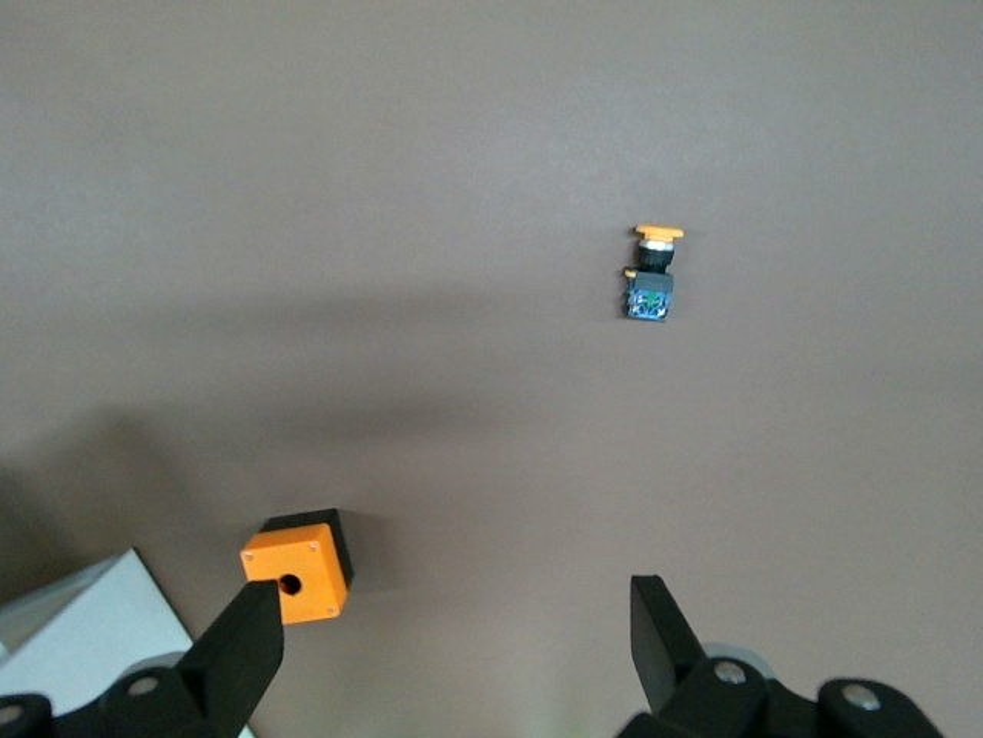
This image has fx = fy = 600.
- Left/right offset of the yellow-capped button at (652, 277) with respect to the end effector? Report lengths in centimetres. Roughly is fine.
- right 14 centimetres
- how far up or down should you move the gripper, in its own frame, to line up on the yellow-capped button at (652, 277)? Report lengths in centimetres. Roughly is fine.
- up 10 centimetres
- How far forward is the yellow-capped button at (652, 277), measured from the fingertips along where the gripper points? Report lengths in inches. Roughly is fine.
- 13 inches
